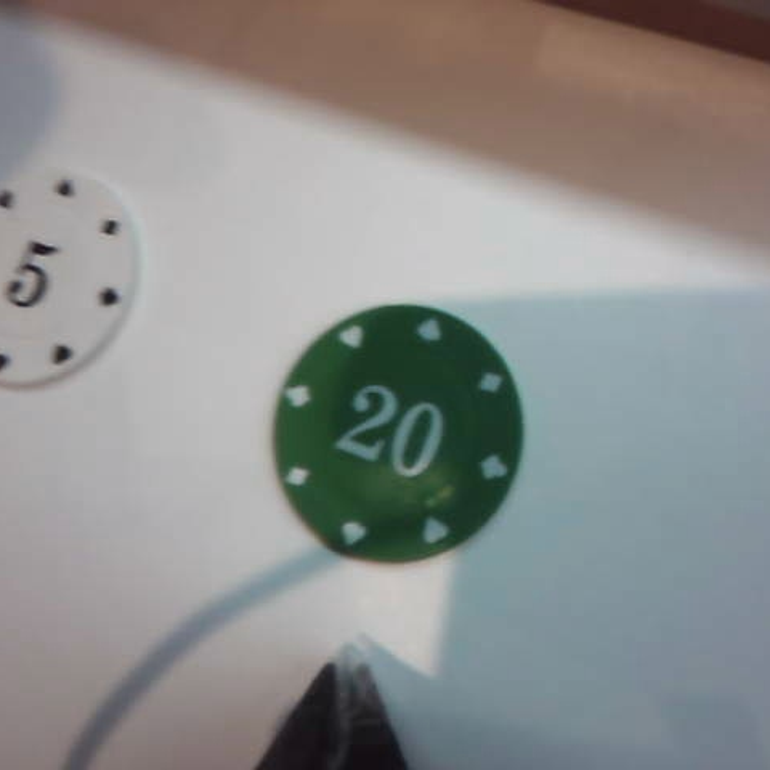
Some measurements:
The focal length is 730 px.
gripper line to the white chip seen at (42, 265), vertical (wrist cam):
1.3 inches up.
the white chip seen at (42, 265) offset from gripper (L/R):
2.3 inches left.
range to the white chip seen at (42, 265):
5.1 inches.
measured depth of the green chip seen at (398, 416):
4.4 inches.
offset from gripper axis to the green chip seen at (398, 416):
0.2 inches right, 0.8 inches up.
